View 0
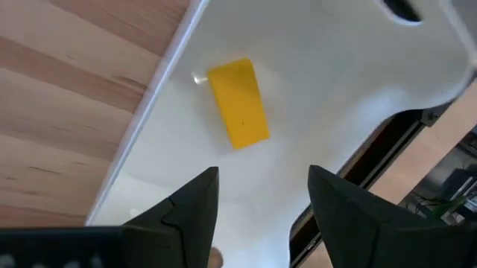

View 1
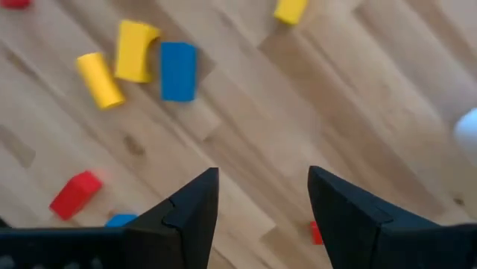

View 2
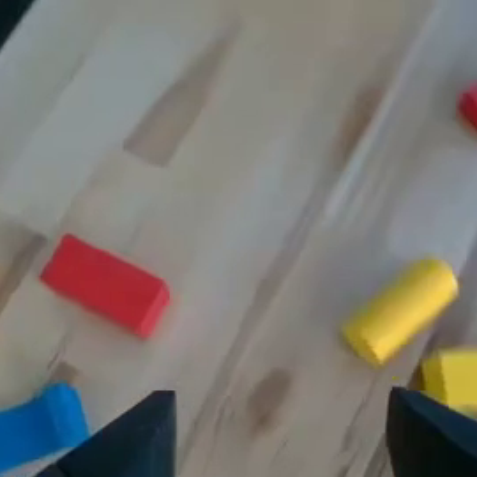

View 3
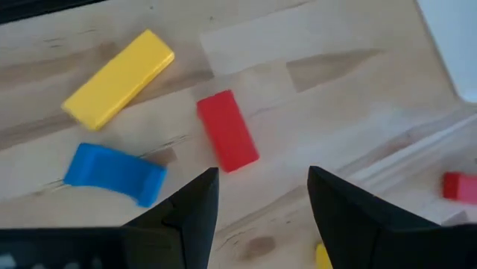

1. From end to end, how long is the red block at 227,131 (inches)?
2.4
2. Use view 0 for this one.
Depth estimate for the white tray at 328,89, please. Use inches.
8.1
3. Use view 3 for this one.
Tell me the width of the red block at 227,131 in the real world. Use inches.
1.2
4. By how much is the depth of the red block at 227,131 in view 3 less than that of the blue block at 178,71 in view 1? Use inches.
2.6
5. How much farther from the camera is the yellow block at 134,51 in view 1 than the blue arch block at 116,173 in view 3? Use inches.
3.1
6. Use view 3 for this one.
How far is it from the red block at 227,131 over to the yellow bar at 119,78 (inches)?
3.8
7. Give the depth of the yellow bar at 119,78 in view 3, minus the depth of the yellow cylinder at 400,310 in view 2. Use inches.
-4.5
